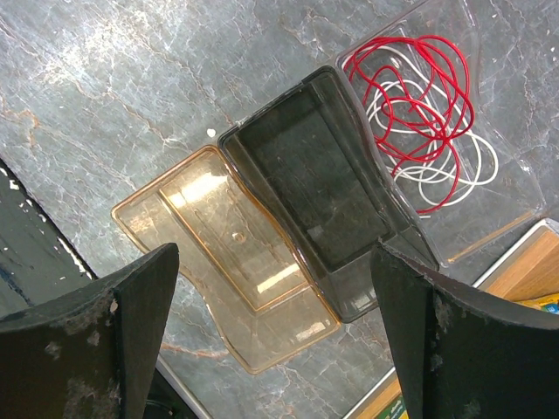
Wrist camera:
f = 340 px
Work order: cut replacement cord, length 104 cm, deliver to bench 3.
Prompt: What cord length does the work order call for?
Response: 104 cm

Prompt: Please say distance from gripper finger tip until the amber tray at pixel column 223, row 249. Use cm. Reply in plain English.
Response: The straight-line distance between the gripper tips and the amber tray at pixel column 223, row 249 is 15.1 centimetres.

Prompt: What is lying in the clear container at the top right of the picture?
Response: It is a loose tangle of red and white cords.

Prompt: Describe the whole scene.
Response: Several see-through plastic trays lie side by side on a mottled grey surface, and one of them holds tangled cords. Two dark gripper fingers reach in from the bottom corners. Parts of a worn dark item and a wood-coloured item show at the left and right edges.

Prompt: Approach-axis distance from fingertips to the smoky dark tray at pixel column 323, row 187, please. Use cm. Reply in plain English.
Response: Projected onto the approach axis, the distance from the fingertips to the smoky dark tray at pixel column 323, row 187 comes to 11.1 centimetres.

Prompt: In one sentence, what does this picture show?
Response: A gripper's view of translucent plastic trays on a grey stone-like surface, with red and white cords in one of them.

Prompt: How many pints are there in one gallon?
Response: There are eight pints in one gallon.

